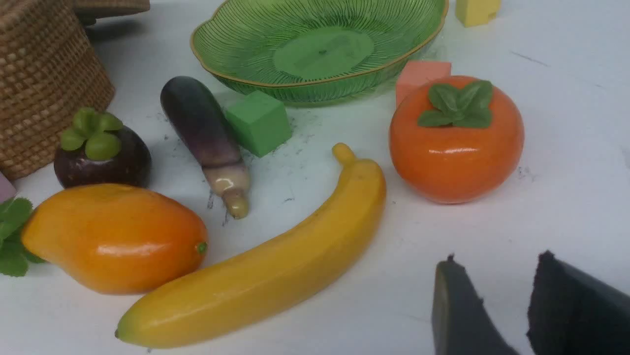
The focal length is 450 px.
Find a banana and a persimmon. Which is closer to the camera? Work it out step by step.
Banana: pixel (266, 266), depth: about 23.0 cm
Persimmon: pixel (455, 143), depth: about 25.5 cm
Compare the depths: 23.0 < 25.5
Answer: banana
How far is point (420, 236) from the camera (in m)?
0.280
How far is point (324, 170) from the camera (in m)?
0.339
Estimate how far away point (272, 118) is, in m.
0.349
